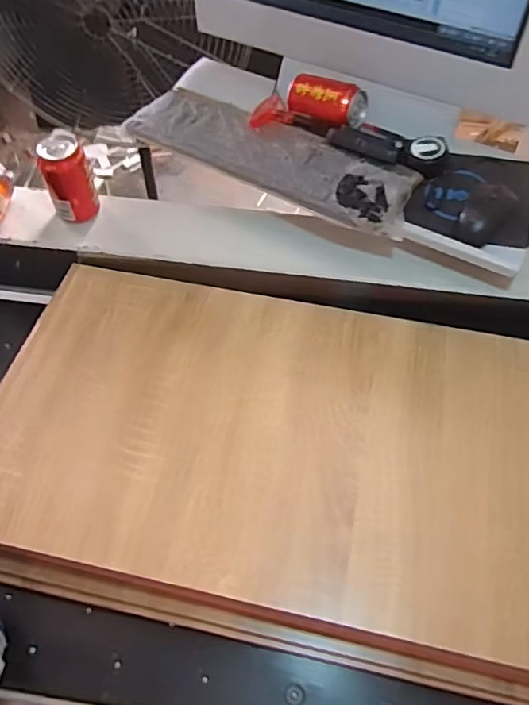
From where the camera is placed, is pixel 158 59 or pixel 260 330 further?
pixel 158 59

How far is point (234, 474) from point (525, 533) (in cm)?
32.1

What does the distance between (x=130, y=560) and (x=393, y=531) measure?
0.919 ft

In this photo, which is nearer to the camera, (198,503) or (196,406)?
(198,503)

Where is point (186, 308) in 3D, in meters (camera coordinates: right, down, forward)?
(-0.109, -0.062, 0.775)

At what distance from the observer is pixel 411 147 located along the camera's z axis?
79.4cm

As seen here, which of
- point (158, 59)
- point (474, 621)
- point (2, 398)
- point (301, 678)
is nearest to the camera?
point (474, 621)

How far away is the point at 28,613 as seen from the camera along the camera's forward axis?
25.03 inches

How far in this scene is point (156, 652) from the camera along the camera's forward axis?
61.9cm

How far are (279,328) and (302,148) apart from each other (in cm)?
27.6

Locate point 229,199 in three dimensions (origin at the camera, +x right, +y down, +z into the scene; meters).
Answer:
(-0.159, -0.689, 2.501)

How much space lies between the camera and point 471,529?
597 millimetres

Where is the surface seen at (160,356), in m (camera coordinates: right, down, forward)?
(-0.136, 0.006, 0.729)

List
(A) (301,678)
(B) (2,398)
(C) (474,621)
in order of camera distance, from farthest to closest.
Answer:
(B) (2,398) → (A) (301,678) → (C) (474,621)

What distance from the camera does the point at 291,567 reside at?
0.580 meters

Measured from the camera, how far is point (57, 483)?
63.0 cm

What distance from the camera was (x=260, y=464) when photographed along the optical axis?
0.641 m

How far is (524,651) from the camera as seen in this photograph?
0.532 metres

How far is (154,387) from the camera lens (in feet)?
2.299

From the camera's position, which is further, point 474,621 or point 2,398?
point 2,398

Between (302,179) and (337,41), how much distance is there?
1.179 ft

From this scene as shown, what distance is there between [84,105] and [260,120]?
842mm

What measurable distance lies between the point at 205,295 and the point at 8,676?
510 millimetres
